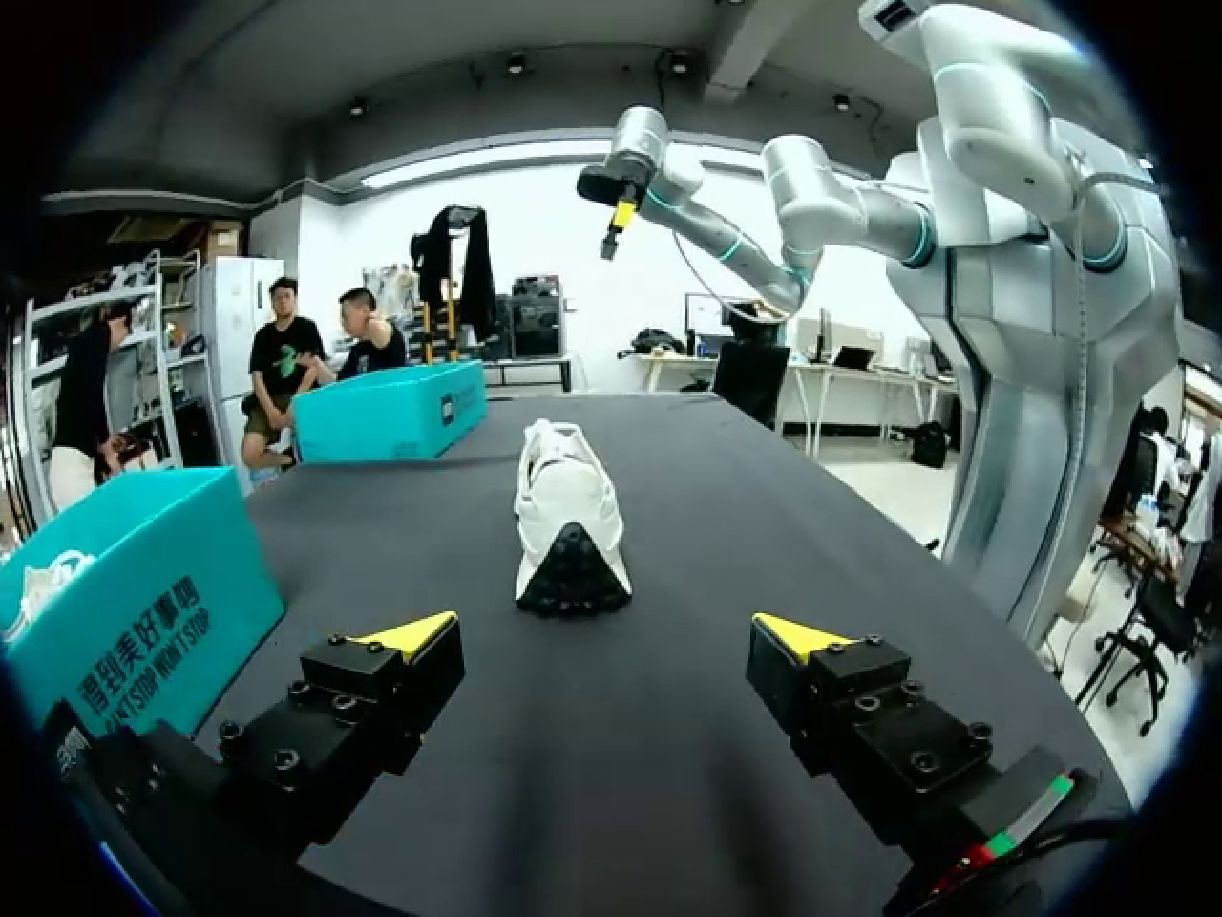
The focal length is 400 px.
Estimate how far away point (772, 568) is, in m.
0.349
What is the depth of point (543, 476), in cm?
27.8
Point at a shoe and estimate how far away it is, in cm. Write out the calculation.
Position in the image: (568, 518)
Endpoints: (516, 518), (621, 514)
Apparent size = sqrt((621 - 516)^2 + (518 - 514)^2) = 105 px
Actual size ≈ 7.9 cm
Distance from the camera = focal length * actual size / apparent size = 400 * 7.9 / 105 = 30.1 cm
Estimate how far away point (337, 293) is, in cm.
303.4
